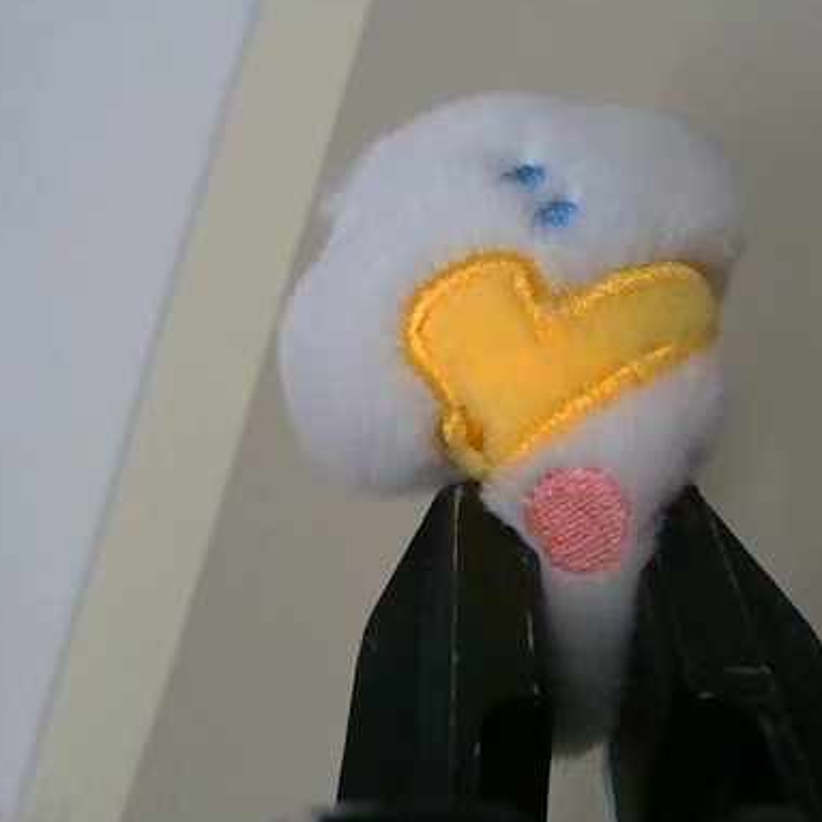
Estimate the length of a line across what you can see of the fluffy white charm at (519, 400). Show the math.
Actual size ≈ 4.2 cm
Edge pixels: (284, 320), (700, 463)
Apparent size = √((700 - 284)² + (463 - 320)²) = 440 px
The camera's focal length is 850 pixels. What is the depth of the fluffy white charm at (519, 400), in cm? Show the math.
Depth = focal length × actual size / apparent size = 850 × 4.2 / 440 = 8.1 cm
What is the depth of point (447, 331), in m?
0.08
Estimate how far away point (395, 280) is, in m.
0.08
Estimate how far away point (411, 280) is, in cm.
8.0
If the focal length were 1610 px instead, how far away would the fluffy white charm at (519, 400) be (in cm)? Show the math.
Depth = focal length × actual size / apparent size = 1610 × 4.2 / 440 = 15.4 cm
